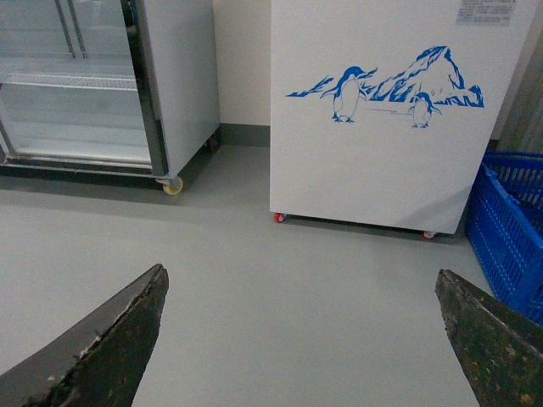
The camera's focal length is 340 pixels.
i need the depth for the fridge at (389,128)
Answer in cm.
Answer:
76.3 cm
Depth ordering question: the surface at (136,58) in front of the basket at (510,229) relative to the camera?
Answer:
no
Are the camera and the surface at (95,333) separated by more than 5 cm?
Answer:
yes
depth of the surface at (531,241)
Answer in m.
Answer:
0.651 m
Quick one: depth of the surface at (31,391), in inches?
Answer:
2.2 in
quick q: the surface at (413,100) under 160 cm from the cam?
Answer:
yes
